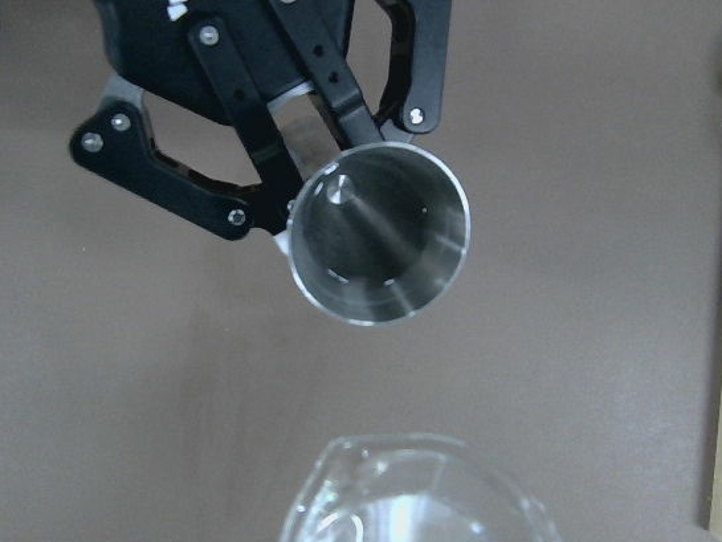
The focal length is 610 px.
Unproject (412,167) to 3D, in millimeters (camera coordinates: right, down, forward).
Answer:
(14, -27, 161)

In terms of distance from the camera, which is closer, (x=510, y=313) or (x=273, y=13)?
(x=273, y=13)

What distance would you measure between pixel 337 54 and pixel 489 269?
0.758ft

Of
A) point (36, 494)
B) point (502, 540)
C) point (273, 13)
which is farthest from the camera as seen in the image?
point (502, 540)

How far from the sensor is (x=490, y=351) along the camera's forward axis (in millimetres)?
390

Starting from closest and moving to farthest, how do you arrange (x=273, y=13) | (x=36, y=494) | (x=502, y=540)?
(x=273, y=13) < (x=36, y=494) < (x=502, y=540)

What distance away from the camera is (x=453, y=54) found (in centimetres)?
37.5

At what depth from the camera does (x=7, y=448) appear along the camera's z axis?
1.208 ft

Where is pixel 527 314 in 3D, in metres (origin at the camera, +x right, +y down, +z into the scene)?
(0.106, 0.028, 0.390)

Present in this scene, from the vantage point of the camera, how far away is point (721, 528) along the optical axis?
397mm

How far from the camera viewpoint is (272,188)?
194mm

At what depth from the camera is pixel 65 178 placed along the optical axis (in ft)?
1.183

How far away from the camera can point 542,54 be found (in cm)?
38.0

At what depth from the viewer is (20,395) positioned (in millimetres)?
367

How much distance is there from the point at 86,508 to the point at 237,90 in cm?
30.7

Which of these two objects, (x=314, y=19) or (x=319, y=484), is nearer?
(x=314, y=19)

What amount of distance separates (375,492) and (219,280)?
0.165 meters

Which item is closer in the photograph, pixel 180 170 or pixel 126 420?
pixel 180 170

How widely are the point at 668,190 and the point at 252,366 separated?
0.285 metres

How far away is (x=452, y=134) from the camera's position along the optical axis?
378 millimetres

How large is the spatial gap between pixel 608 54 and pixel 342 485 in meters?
0.318

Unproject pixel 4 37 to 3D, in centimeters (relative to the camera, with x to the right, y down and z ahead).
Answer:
(-20.9, -13.7, 35.1)

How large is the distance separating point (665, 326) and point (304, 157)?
0.299 m
